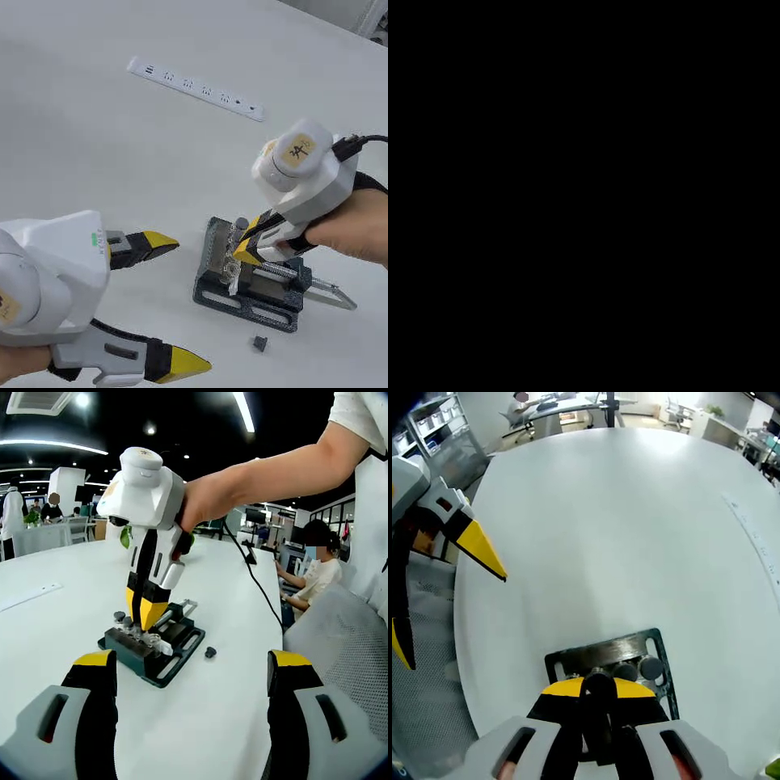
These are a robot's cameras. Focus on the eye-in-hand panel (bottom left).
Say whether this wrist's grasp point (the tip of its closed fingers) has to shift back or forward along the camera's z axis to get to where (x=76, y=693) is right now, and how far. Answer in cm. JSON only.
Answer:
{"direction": "back", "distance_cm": 6.2}

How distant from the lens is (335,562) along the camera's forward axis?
2.528 ft

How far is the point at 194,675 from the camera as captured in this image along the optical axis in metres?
0.234

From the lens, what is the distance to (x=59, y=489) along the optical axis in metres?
3.647

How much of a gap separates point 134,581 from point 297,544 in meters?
3.459

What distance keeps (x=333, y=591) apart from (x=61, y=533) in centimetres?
136.2

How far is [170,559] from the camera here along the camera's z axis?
17.6 centimetres

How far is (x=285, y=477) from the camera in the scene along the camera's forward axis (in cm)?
14.3

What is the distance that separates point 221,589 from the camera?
21.93 inches

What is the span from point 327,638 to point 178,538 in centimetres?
28.9

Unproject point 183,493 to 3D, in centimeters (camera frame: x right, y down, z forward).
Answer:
(-1.1, -9.5, 15.8)

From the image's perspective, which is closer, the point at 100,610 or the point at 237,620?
the point at 100,610

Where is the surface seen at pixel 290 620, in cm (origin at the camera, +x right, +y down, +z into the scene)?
(62.8, 22.6, 97.4)

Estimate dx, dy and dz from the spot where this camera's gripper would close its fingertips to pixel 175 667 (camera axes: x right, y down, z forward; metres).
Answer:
(-0.028, 0.067, 0.119)

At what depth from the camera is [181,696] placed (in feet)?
0.637

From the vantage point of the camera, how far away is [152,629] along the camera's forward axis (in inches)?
10.07

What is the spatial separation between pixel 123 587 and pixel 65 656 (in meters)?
0.293

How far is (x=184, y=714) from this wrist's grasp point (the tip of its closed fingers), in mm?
118

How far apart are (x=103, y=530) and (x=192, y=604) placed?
14.762 ft

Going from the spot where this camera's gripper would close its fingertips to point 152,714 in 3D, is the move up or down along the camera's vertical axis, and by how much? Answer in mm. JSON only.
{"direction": "down", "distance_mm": 103}

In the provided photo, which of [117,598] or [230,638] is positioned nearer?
[230,638]

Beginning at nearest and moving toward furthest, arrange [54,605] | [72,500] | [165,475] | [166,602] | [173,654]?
1. [165,475]
2. [166,602]
3. [173,654]
4. [54,605]
5. [72,500]

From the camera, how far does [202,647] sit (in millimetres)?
295

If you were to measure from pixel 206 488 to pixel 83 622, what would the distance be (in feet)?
1.086

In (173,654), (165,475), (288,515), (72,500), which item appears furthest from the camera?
(288,515)

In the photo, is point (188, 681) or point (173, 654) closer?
point (188, 681)

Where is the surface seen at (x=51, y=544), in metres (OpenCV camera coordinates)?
(-0.927, -0.258, 0.805)
